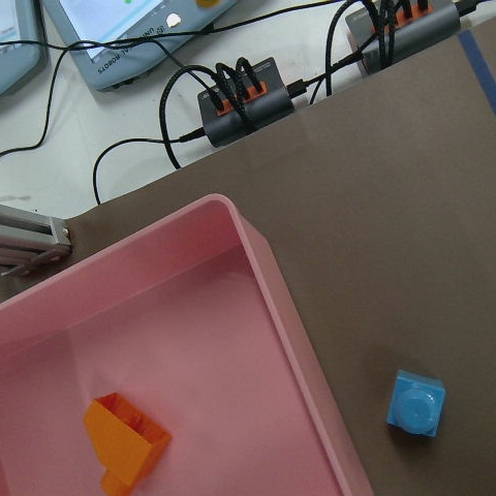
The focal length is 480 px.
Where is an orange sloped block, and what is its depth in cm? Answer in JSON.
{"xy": [130, 443], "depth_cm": 36.1}
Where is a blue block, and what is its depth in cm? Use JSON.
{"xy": [417, 398], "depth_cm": 29.3}
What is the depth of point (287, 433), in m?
0.36
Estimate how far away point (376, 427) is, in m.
0.35
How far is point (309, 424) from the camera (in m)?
0.36
